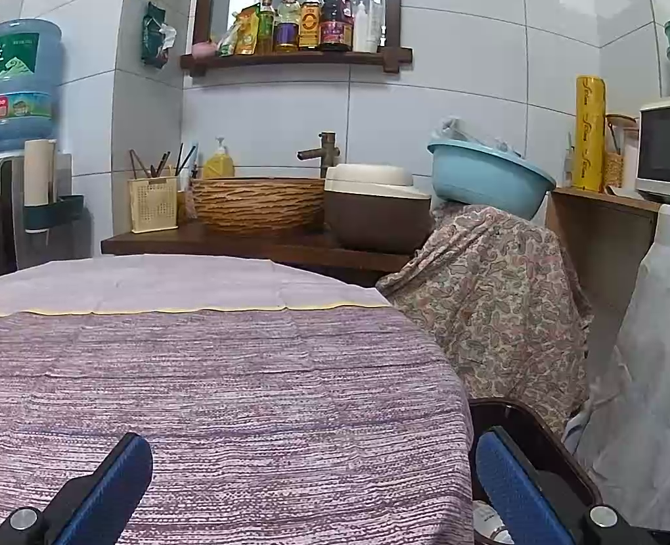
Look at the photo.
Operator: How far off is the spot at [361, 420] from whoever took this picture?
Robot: 287 mm.
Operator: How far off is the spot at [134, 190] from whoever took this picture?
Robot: 1017 mm.
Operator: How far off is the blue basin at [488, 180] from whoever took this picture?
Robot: 882 mm.
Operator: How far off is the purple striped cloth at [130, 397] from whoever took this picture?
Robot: 280 mm.
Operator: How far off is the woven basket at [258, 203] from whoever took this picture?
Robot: 918 mm.
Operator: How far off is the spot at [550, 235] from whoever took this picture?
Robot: 833 mm.
